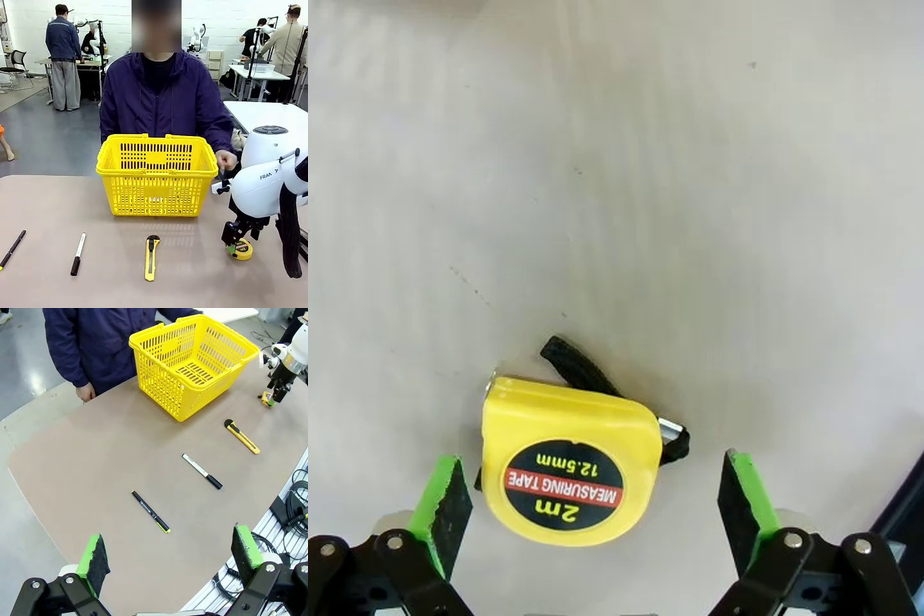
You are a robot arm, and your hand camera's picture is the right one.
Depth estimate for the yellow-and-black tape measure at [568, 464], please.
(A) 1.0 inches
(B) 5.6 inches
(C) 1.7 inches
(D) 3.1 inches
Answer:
B
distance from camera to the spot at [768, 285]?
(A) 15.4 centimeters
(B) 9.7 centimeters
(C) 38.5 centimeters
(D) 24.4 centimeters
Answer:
A
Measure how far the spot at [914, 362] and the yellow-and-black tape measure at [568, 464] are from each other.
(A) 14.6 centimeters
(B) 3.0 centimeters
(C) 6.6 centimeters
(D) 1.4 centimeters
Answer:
A
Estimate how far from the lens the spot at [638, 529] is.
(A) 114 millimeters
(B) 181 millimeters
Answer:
B
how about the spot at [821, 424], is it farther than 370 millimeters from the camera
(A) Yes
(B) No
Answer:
B
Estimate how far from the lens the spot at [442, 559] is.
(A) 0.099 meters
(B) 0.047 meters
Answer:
A
